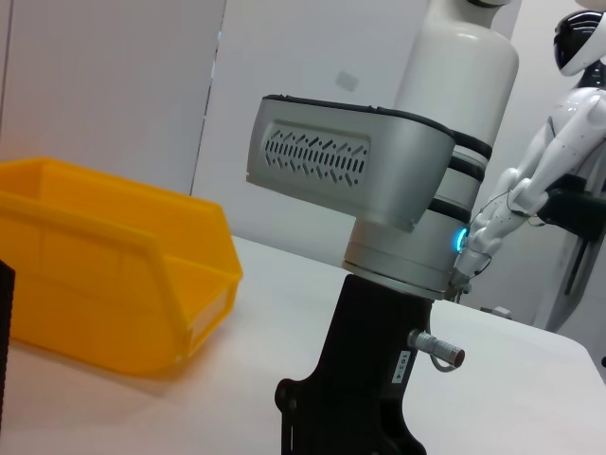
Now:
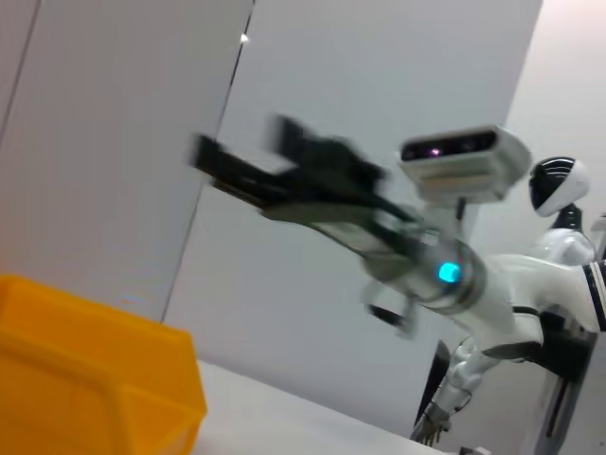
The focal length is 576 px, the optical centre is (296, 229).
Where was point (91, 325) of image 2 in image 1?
[125, 201]
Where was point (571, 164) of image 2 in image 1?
[599, 17]
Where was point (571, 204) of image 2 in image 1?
[597, 61]
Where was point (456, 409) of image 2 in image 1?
[476, 273]
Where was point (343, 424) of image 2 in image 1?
hidden
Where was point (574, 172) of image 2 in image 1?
[601, 26]
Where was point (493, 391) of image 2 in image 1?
[512, 255]
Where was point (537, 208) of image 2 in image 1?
[562, 67]
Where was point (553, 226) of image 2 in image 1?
[578, 85]
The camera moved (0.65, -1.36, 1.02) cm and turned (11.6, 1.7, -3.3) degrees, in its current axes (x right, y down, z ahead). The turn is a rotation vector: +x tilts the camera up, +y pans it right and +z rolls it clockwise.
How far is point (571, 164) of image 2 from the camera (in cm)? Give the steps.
In image 1: (599, 17)
Lens distortion: small
Corrected for the turn = (599, 17) rotated by (-11.6, -1.7, 3.3) degrees = (571, 160)
Shift in y = 160 - 164 = -4 px, too small to triangulate
Depth ≈ 207.4 cm
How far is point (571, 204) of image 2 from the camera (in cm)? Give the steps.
In image 1: (597, 61)
Lens distortion: small
Corrected for the turn = (597, 61) rotated by (-11.6, -1.7, 3.3) degrees = (571, 200)
Shift in y = 200 - 204 = -4 px, too small to triangulate
Depth ≈ 205.6 cm
